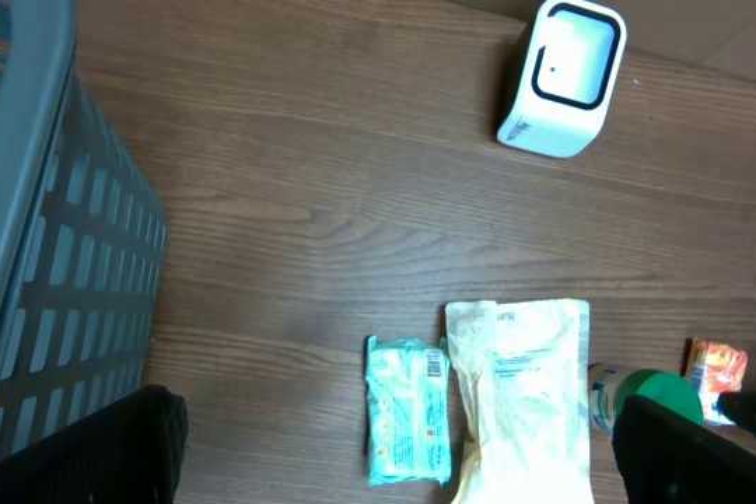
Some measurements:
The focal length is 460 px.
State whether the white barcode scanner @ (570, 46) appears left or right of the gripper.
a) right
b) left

a) right

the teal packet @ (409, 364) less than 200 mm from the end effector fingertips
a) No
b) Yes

a) No

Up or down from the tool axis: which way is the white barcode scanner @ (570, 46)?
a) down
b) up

b) up

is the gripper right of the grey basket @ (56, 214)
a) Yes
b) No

a) Yes

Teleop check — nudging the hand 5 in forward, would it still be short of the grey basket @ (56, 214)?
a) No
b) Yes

a) No

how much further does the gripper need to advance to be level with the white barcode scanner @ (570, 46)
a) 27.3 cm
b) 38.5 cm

b) 38.5 cm

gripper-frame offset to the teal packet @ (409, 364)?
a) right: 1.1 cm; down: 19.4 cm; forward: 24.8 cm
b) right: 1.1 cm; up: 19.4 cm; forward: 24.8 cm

a) right: 1.1 cm; down: 19.4 cm; forward: 24.8 cm

